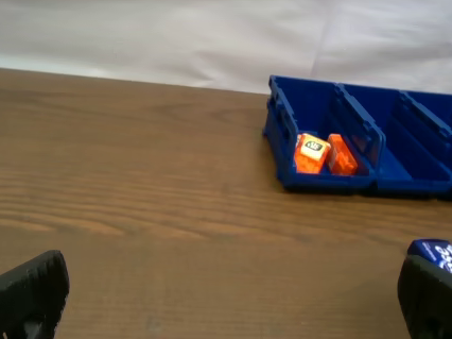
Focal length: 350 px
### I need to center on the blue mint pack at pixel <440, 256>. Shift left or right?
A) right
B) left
A

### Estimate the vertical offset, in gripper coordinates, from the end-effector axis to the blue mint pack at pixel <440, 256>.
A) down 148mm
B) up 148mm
A

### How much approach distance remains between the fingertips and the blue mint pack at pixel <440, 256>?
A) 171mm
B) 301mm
A

